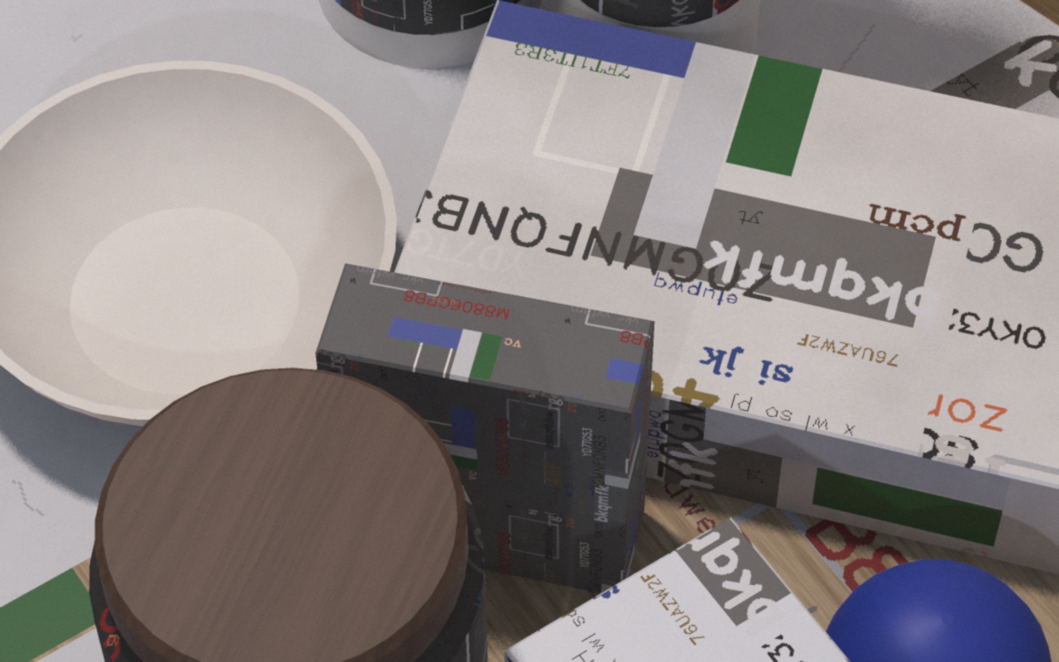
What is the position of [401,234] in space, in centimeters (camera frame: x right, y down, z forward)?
(-3.6, -2.7, 82.8)

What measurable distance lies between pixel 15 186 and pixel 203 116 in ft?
0.185

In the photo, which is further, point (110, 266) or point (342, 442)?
point (110, 266)

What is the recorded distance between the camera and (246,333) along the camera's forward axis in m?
0.804

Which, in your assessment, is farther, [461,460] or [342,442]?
[461,460]

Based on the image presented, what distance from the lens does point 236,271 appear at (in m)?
0.816

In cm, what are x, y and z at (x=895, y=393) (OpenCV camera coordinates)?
(9.3, 1.6, 74.7)

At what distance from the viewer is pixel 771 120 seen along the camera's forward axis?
0.798 metres

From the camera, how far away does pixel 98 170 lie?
823mm

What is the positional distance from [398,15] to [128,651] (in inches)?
11.13

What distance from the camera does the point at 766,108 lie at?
80.0 centimetres

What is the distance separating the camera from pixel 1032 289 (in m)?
0.765

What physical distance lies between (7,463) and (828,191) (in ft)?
0.756

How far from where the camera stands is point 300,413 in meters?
0.627

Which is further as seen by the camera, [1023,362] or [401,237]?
[401,237]

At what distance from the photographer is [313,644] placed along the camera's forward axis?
0.595 meters

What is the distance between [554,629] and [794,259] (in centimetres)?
14.7

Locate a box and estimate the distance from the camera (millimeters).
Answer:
[515, 411], 699 millimeters
